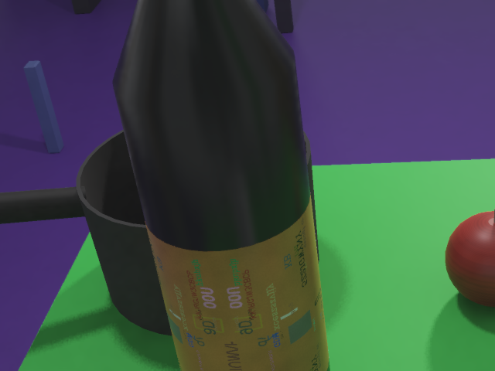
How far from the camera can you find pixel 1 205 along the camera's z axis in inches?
22.96

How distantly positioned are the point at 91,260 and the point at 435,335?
283 mm

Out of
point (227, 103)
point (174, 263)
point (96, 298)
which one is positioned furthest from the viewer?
point (96, 298)

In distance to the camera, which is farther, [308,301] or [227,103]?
[308,301]

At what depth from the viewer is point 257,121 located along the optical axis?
38.2cm

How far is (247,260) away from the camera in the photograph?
0.415m

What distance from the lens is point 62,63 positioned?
2.827 meters

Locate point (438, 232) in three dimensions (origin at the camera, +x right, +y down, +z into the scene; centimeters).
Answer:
(14.8, 3.6, 65.9)

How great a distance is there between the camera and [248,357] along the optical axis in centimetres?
44.7

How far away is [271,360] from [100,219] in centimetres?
17.5

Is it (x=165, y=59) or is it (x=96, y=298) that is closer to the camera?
(x=165, y=59)

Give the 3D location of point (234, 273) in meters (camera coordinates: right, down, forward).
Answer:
(-0.006, 0.043, 0.418)

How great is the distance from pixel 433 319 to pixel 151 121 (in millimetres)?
285

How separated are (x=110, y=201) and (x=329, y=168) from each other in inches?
8.09

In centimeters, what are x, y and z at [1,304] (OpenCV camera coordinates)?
(-50.5, 24.6, 175.1)

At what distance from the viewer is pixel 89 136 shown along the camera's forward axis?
7.702ft

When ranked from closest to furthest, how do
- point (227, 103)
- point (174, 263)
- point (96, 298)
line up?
1. point (227, 103)
2. point (174, 263)
3. point (96, 298)

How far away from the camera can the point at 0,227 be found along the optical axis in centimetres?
200.7

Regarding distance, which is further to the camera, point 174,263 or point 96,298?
point 96,298

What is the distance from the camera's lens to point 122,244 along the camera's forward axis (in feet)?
1.855

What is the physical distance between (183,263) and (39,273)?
1471 mm

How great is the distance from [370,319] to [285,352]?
147 millimetres

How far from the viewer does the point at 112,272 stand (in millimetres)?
597
